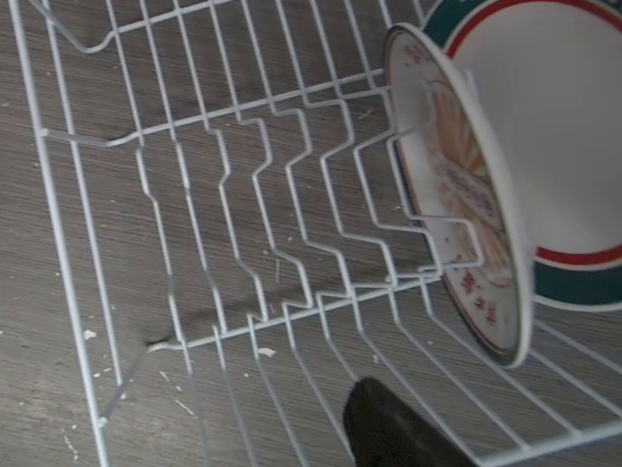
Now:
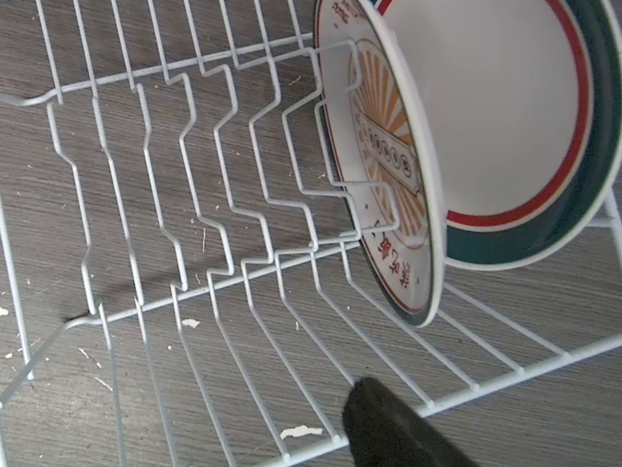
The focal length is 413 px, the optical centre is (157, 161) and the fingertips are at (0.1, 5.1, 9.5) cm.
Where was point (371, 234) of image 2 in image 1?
[453, 269]
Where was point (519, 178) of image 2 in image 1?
[619, 215]
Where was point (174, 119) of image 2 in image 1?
[246, 155]
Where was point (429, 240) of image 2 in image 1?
[515, 278]
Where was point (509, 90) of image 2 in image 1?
[599, 129]
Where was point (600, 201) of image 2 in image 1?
out of view
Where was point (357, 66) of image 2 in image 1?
[431, 105]
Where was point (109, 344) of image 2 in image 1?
[190, 369]
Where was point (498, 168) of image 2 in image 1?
[595, 204]
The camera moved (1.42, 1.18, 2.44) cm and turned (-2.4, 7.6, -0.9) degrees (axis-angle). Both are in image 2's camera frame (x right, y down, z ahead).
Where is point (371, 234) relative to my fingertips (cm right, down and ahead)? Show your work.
In image 1: (453, 269)
Lens distortion: small, but non-square pixels can throw off triangulation
Depth ≈ 25.6 cm
Right of the camera ≈ 13.3 cm
Down from the camera ≈ 4.2 cm
From the fingertips = (right, down, depth) - fingertips = (13.3, 4.2, 25.6) - (0.1, 5.1, 9.5) = (13.2, -0.9, 16.1) cm
Between the fingers? no
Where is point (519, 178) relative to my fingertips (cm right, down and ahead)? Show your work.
In image 1: (619, 215)
Lens distortion: small, but non-square pixels can throw off triangulation
Depth ≈ 19.6 cm
Right of the camera ≈ 17.3 cm
Down from the camera ≈ 0.7 cm
From the fingertips = (right, down, depth) - fingertips = (17.3, 0.7, 19.6) - (0.1, 5.1, 9.5) = (17.2, -4.4, 10.1) cm
Between the fingers? no
